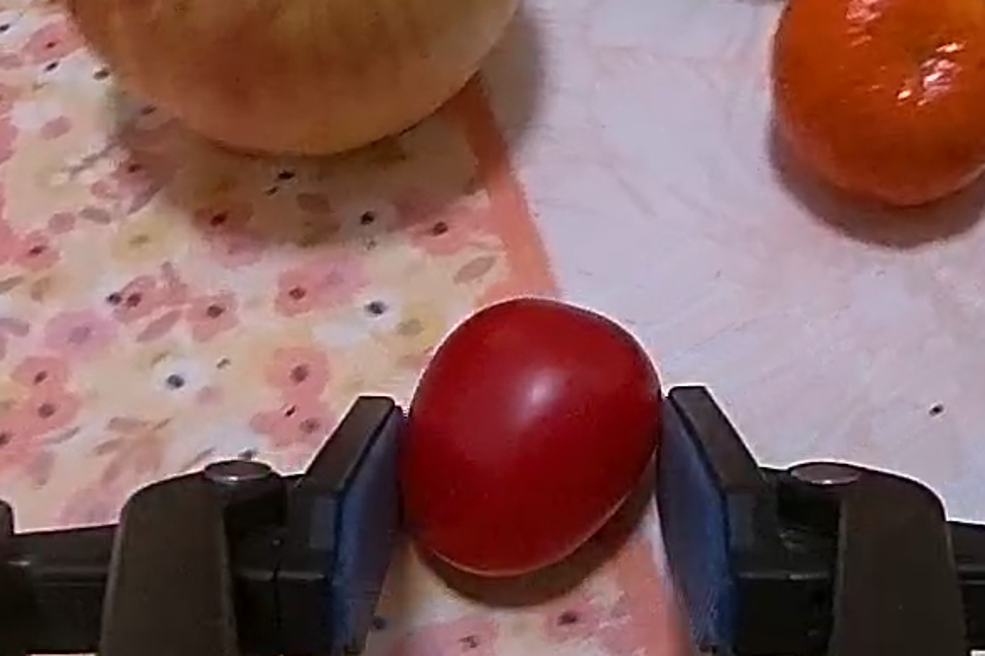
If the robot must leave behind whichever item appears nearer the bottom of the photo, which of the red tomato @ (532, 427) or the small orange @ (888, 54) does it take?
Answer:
The small orange
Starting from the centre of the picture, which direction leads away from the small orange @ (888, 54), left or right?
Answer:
Left
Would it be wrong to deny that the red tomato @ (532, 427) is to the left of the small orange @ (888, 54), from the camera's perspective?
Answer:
Yes
